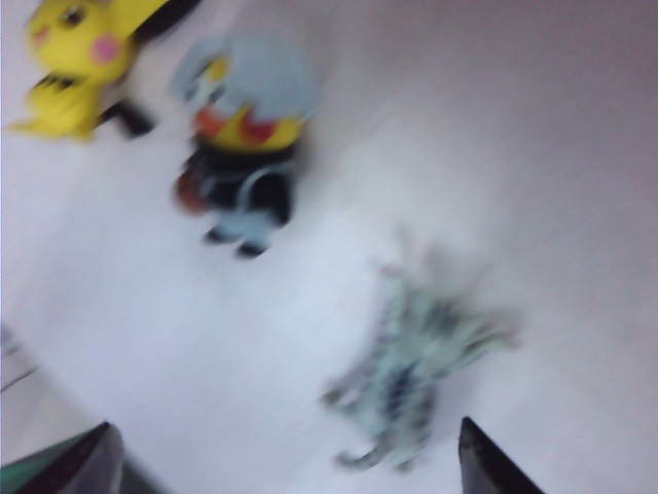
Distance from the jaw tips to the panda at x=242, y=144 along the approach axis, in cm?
6 cm
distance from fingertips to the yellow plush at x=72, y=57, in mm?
135 mm
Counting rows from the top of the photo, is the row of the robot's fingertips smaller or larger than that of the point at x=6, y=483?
Smaller
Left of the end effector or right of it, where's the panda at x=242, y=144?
Left
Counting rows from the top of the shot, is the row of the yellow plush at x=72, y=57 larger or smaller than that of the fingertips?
Smaller
